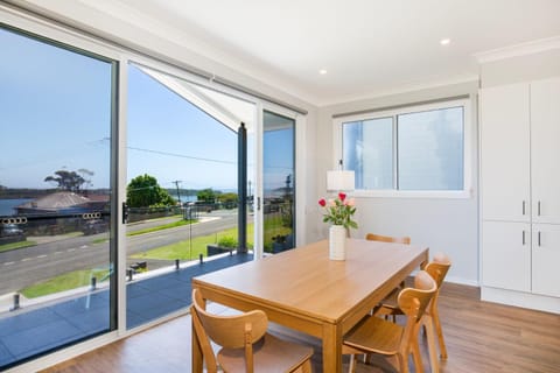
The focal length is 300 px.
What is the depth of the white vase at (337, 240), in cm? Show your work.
Opposite edges: (338, 225), (336, 260)
Actual size ≈ 24.7 cm
Apparent size = √((338 − 336)² + (260 − 225)²) = 35 px
Distance = focal length × actual size ÷ apparent size = 300 × 24.7 ÷ 35 = 211.7 cm
